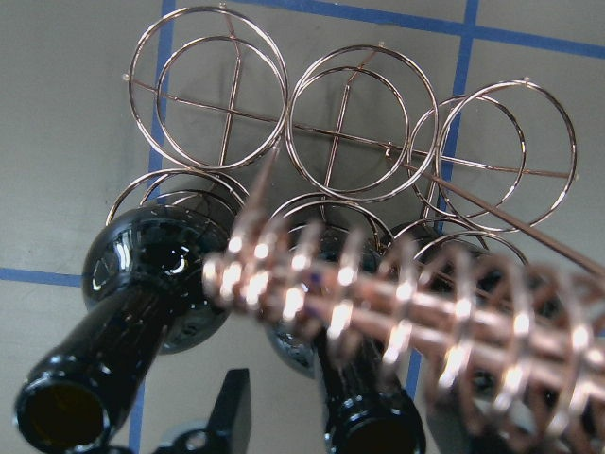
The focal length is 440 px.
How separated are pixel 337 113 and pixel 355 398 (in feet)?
0.861

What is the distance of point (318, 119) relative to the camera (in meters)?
0.347

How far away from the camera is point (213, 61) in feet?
1.100

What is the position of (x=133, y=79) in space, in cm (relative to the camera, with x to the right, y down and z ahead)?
(-12.9, -11.3, 33.1)

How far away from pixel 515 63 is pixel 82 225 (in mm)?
369

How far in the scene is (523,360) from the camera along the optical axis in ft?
0.371

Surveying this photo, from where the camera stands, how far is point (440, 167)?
0.343m

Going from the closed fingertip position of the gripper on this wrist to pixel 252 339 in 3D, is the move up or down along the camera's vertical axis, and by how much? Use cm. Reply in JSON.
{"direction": "down", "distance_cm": 3.6}

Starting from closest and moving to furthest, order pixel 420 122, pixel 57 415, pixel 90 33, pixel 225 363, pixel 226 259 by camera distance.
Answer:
pixel 57 415 < pixel 226 259 < pixel 420 122 < pixel 90 33 < pixel 225 363

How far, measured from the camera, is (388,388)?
0.126 m

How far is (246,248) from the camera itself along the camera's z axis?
14.7cm

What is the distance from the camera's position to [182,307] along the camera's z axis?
176mm

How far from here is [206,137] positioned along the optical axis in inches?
13.56

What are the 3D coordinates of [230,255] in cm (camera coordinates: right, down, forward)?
(-2.5, 0.9, 14.7)

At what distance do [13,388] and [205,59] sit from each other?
1.044 ft

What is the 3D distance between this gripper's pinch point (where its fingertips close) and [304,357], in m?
0.049

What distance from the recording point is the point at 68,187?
346 mm

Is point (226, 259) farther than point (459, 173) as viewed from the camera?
No

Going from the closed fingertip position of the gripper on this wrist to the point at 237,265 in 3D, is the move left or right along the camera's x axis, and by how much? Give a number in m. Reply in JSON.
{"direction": "left", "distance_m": 0.034}

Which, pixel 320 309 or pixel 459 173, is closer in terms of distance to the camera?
pixel 320 309

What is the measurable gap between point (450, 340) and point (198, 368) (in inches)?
11.83

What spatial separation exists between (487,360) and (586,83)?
334 millimetres

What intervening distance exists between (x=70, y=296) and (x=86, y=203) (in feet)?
0.258

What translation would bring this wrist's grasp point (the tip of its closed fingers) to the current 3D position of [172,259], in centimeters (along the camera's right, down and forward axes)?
(-6.8, -4.5, 2.6)

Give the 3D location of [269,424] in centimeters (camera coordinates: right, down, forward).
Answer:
(-3.0, 17.3, 38.8)

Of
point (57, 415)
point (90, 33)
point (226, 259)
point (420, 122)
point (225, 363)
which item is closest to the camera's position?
point (57, 415)
